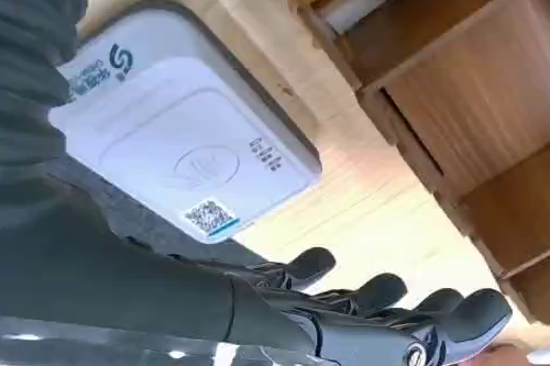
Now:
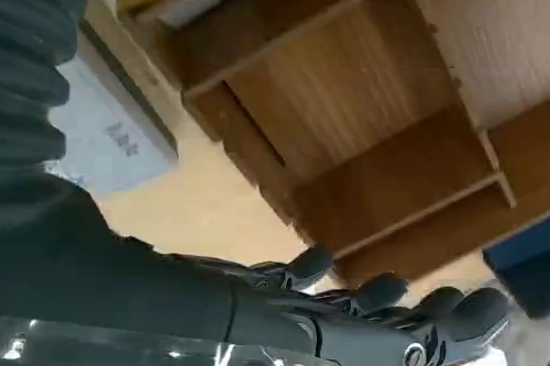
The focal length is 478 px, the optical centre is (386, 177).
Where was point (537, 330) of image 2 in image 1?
out of view
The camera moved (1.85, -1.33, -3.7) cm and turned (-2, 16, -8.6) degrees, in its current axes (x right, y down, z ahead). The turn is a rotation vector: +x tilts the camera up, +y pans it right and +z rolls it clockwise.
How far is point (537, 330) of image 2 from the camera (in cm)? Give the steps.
In image 1: out of view, so can't triangulate
Depth ≈ 78.9 cm
